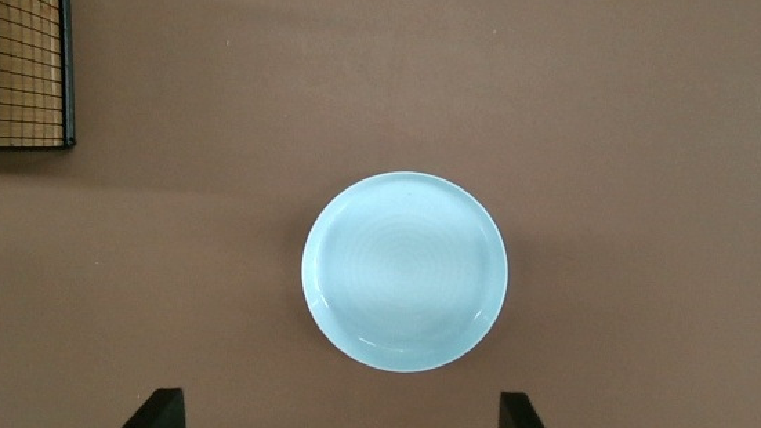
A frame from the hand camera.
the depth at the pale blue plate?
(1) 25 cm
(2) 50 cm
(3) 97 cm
(2) 50 cm
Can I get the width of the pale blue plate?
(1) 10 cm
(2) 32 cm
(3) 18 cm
(3) 18 cm
